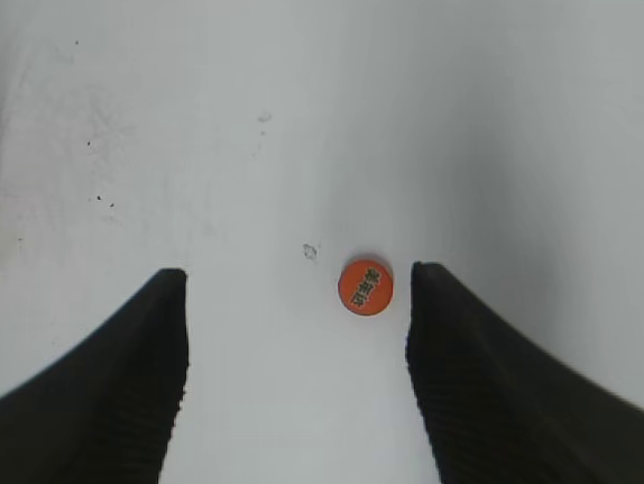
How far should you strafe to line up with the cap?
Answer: 1.4 in to the right
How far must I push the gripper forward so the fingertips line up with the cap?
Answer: approximately 5.5 in
